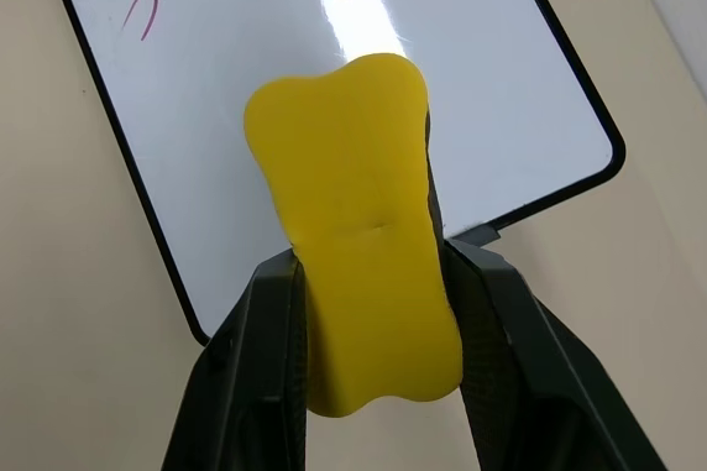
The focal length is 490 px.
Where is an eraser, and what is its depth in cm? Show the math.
Pixel: (359, 245)
Edges: (329, 75), (386, 395)
Size in the image = √((386 − 329)² + (395 − 75)²) = 325 px
Physical size ≈ 5.8 cm
Distance = focal length × physical size / size in the image = 490 × 5.8 / 325 = 8.7 cm
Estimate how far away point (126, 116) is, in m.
0.230
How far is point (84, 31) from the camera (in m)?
0.233
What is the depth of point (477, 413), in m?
0.077
